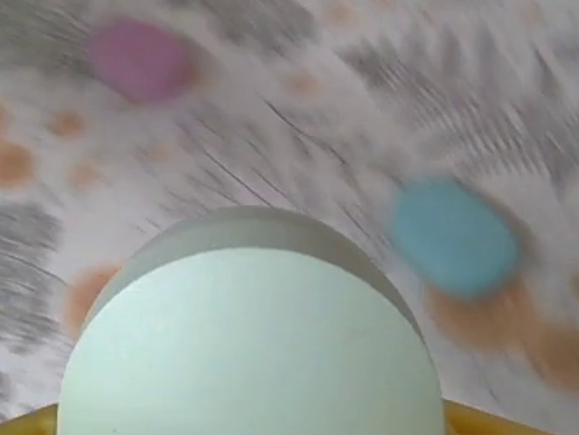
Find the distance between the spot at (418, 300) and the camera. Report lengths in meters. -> 0.320 m
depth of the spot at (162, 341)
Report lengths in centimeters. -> 6.4 cm
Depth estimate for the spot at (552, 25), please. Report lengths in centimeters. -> 40.1 cm
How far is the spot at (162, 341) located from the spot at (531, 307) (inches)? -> 11.1 in
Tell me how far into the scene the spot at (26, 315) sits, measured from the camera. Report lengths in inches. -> 12.6 in
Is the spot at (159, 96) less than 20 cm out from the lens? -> no
